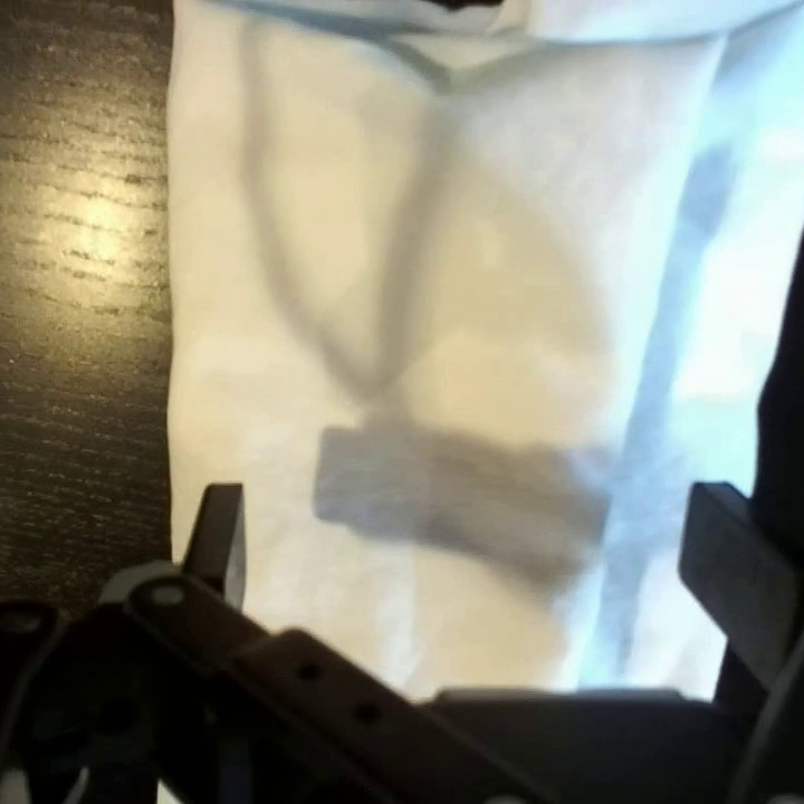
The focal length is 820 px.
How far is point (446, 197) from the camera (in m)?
0.188
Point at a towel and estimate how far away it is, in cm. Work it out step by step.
Pixel: (491, 188)
Edges: (174, 347), (773, 347)
Span in the image = 773 − 174 = 599 px
Actual span ≈ 14.4 cm
Distance from the camera = focal length × actual span ÷ span in the image = 820 × 14.4 ÷ 599 = 19.7 cm
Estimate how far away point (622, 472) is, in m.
0.192
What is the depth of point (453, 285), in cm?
19.3
